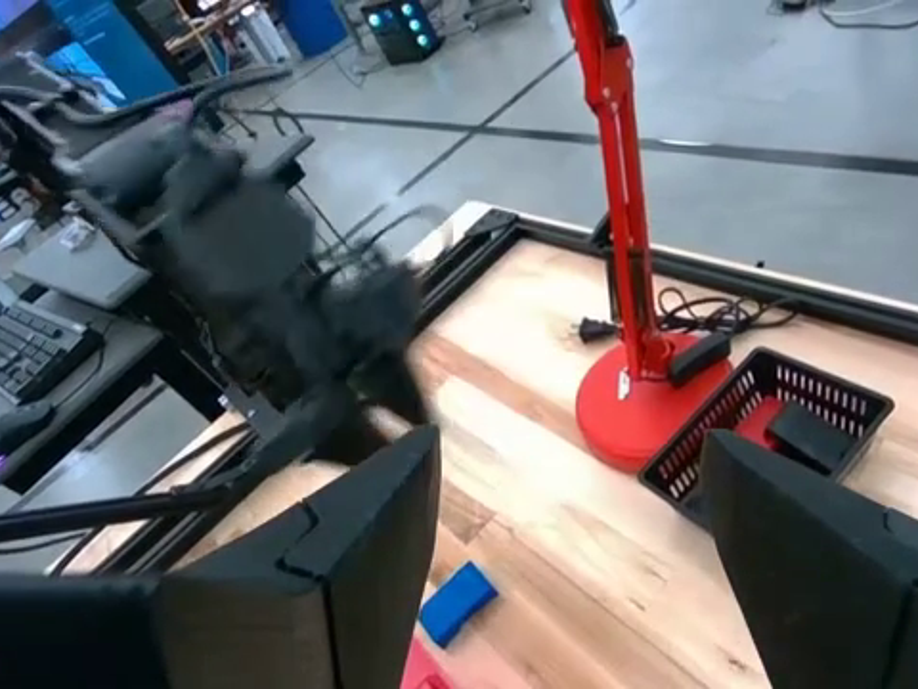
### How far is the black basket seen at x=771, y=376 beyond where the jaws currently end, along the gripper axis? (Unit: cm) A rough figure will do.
about 37 cm

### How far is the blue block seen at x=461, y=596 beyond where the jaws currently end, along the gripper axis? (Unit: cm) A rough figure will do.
about 30 cm

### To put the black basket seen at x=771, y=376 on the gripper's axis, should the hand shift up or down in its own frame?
down

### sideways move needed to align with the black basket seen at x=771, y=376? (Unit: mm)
right by 199 mm

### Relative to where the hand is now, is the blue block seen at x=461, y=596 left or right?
left

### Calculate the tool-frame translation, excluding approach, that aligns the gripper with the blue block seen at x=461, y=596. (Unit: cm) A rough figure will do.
left by 6 cm and down by 31 cm

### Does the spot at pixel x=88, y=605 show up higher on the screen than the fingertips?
no

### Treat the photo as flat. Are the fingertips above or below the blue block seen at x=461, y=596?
above

